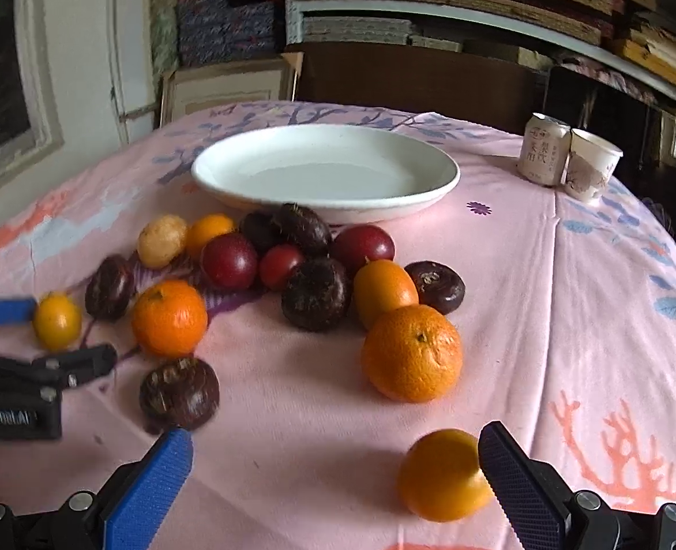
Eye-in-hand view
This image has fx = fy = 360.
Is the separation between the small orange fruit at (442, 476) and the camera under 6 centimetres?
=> no
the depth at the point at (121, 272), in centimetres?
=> That's 19.8 centimetres.
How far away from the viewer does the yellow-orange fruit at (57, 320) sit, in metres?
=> It's roughly 0.167 metres from the lens.
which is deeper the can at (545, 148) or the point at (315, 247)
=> The farther one is the can at (545, 148).
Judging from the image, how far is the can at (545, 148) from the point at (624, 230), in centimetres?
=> Straight line: 14.0 centimetres.
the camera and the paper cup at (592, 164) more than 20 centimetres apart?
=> yes
